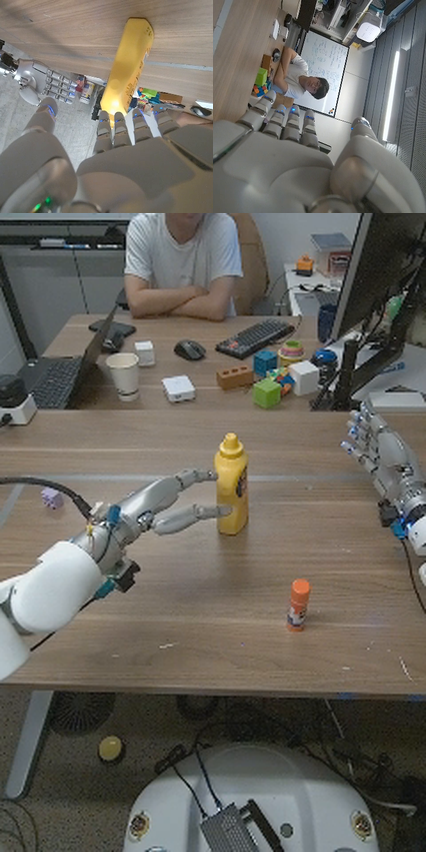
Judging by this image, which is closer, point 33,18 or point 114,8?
point 114,8

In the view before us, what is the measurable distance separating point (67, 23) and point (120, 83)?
213 millimetres

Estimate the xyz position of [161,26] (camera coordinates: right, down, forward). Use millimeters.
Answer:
(90, -124, 249)

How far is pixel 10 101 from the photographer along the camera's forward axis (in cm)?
78.1

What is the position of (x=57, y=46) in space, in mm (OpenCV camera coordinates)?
(-194, -215, 501)

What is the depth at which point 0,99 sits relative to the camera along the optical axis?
72.7cm

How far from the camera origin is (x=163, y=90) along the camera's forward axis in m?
0.589

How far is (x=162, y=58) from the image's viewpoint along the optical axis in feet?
1.145

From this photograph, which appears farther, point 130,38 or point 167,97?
point 167,97

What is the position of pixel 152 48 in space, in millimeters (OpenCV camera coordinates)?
(97, -118, 319)

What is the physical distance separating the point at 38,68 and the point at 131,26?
0.916ft

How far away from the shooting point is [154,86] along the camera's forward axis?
0.582 metres

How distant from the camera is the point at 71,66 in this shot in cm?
71.3

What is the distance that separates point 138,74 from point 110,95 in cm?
6.6

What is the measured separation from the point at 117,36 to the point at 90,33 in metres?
0.070

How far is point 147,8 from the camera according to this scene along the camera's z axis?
0.719 ft

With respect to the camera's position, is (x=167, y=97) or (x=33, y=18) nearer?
(x=33, y=18)

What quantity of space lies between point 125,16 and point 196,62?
0.608 feet

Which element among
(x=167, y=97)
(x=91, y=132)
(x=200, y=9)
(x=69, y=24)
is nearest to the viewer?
(x=200, y=9)

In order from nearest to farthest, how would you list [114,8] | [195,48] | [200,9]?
1. [200,9]
2. [114,8]
3. [195,48]

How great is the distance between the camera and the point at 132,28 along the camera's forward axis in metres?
0.240

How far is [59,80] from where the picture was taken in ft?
1.401

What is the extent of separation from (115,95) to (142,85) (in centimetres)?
41.4
